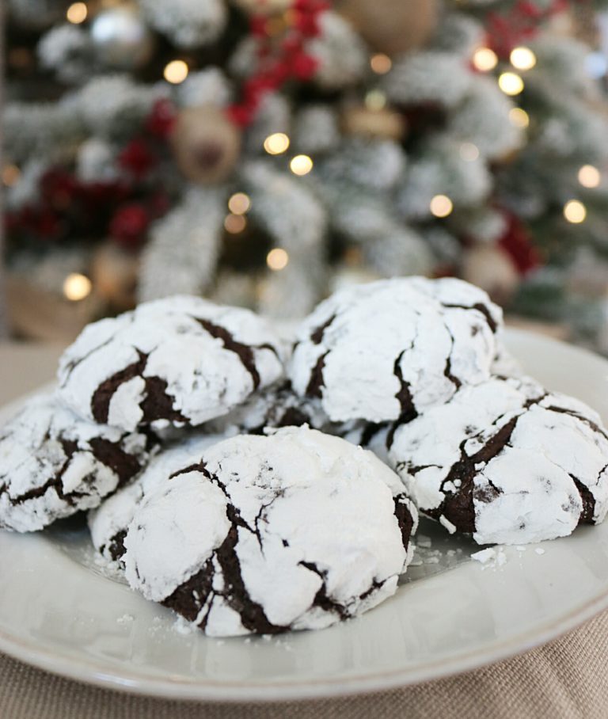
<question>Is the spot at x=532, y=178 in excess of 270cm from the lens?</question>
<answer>no</answer>
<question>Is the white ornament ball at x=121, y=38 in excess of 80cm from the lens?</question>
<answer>yes</answer>
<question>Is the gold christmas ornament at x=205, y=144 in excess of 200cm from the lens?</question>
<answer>no</answer>
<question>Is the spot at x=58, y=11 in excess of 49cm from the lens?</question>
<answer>yes</answer>
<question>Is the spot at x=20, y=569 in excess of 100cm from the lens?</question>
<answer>no</answer>
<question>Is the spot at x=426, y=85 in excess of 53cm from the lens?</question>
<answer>yes</answer>
